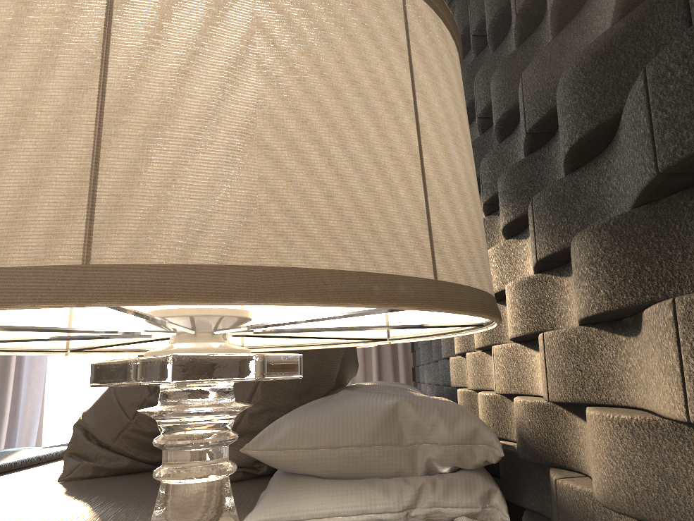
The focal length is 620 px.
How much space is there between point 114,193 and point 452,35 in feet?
0.92

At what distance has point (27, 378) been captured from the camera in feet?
13.7

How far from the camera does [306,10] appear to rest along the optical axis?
1.09 ft

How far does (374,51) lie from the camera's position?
35cm

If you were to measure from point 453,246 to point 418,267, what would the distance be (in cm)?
4

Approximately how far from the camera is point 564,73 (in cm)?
71

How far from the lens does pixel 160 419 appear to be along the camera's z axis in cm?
46

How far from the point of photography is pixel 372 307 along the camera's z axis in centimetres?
31

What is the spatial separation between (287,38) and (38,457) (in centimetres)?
209

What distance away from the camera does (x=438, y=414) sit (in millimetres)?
1156

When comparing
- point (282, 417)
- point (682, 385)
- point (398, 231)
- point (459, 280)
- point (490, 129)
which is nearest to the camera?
point (398, 231)

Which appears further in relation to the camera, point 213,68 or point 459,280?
point 459,280

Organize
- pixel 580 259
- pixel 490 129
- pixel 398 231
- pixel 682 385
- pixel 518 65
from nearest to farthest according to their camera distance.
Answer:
pixel 398 231, pixel 682 385, pixel 580 259, pixel 518 65, pixel 490 129

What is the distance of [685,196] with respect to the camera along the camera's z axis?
0.52 metres

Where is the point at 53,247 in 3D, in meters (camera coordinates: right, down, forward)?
(-0.12, -0.01, 0.28)

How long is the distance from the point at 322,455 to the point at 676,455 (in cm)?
72

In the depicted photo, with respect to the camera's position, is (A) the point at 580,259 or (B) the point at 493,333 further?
(B) the point at 493,333

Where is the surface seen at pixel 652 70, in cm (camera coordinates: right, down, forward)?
(25, -16, 49)

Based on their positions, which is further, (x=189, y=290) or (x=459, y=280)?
(x=459, y=280)

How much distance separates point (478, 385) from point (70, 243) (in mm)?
1390

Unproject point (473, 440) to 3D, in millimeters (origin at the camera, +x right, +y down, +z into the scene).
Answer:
(232, 330, 1124)

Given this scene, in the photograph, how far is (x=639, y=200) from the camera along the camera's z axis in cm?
57

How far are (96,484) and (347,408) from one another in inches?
27.9
